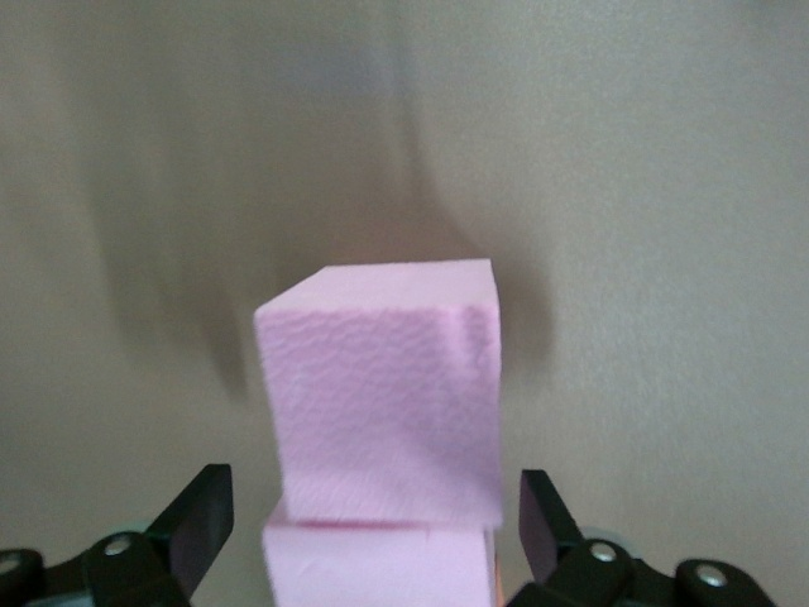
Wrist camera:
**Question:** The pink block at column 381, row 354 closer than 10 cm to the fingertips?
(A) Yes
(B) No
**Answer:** A

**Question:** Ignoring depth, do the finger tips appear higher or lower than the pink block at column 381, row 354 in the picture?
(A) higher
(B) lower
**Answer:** B

